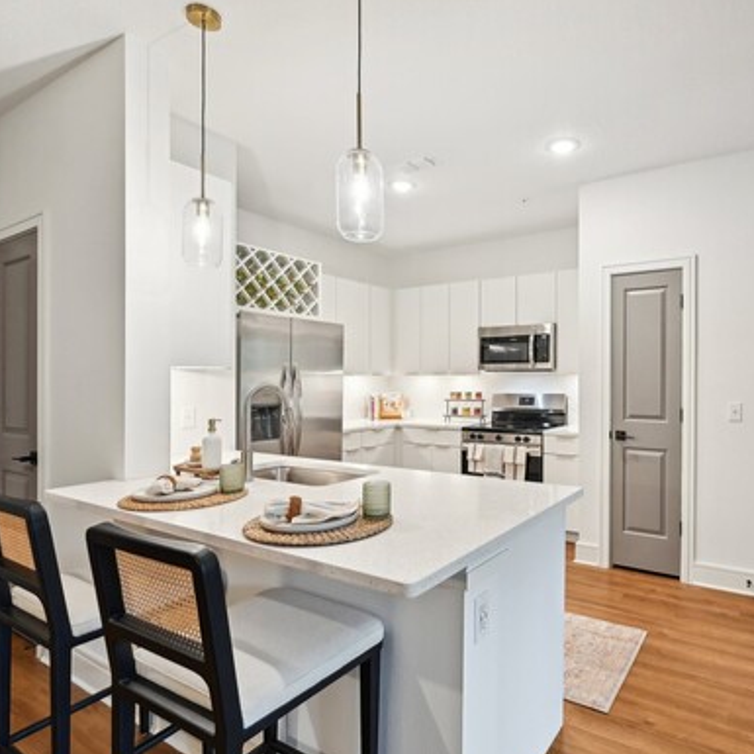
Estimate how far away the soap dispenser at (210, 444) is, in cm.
229.7
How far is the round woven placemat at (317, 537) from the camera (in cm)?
144.4
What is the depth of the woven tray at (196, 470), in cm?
230.9
